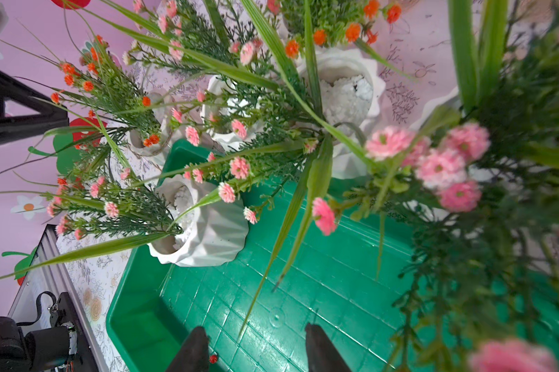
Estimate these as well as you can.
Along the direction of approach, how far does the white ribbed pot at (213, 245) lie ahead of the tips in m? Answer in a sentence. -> To be level with the white ribbed pot at (213, 245), the gripper must still advance 0.138 metres.
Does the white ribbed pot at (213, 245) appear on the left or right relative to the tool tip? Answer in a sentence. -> To center on the white ribbed pot at (213, 245), the arm must translate left.
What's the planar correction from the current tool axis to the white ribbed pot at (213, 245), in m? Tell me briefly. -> Shift 0.044 metres left and 0.053 metres down.
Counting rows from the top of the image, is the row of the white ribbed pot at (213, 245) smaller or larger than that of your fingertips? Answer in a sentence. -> The row number is smaller for the white ribbed pot at (213, 245).
